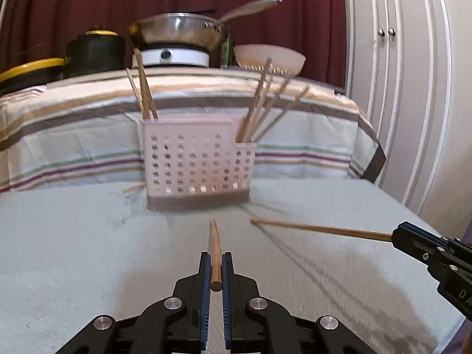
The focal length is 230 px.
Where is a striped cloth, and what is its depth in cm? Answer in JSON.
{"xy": [68, 132], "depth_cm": 46.3}
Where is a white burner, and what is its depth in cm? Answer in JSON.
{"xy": [180, 55], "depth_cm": 53.8}
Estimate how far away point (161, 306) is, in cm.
7.5
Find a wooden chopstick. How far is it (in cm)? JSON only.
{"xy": [260, 222], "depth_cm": 34.8}
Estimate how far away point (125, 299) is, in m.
0.206
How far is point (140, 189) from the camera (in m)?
0.429
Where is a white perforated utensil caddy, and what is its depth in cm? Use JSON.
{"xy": [196, 165], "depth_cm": 35.0}
